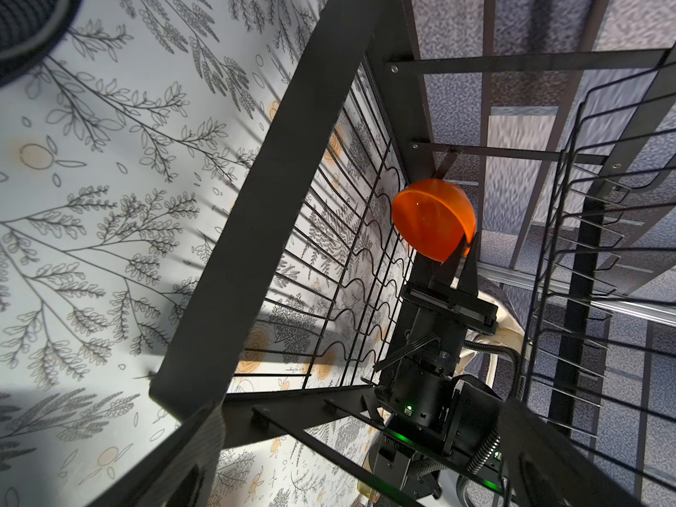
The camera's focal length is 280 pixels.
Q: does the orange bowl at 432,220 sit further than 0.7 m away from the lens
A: No.
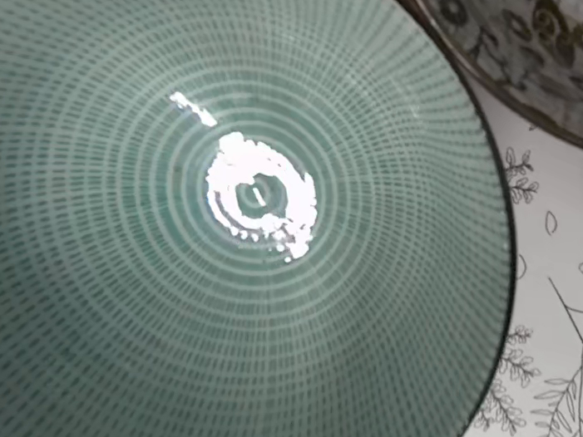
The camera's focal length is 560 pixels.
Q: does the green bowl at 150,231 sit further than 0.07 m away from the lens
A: Yes.
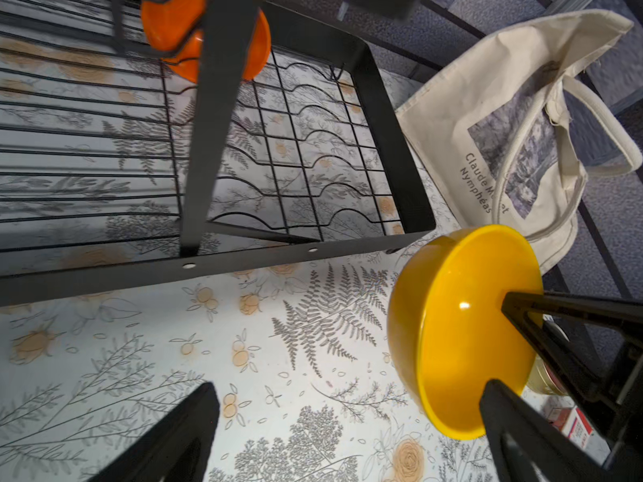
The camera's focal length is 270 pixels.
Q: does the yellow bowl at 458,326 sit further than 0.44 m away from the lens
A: No.
